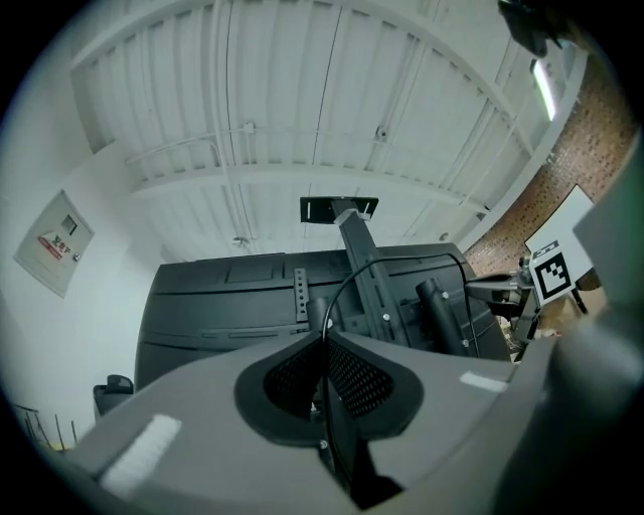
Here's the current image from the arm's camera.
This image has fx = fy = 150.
How far off is the black screen at (221, 301) from the screen stand at (373, 291)?
Answer:
Roughly 34.3 cm.
I wonder if the surface at (430, 228) is further away from the camera than the black screen at (221, 301).
Answer:
Yes.
what's the real distance the surface at (233, 185) to the surface at (219, 306)
Answer:
Roughly 146.6 cm.
How far from the camera would you say the screen stand at (373, 291) is?
Answer:
Roughly 27.3 cm.
Is the distance from the camera to the surface at (280, 186) smaller than the distance from the camera to the surface at (219, 306)?
Answer:
No.
